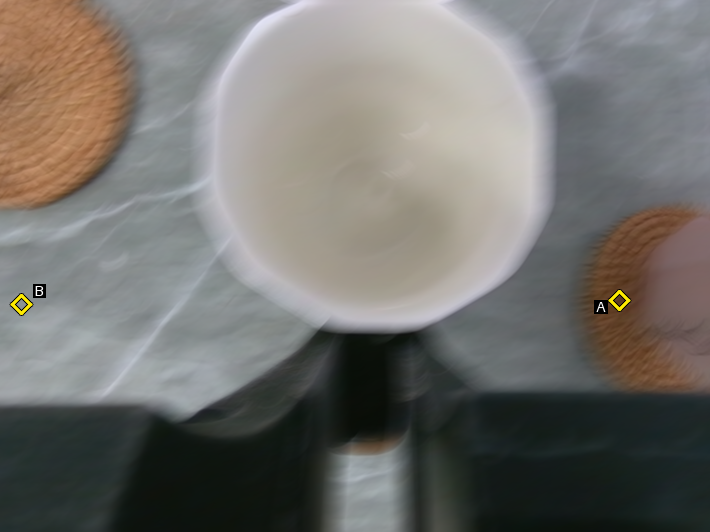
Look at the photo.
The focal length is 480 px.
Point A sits 224 mm from the camera.
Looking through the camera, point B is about 229 mm away.
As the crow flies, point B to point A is 279 mm.
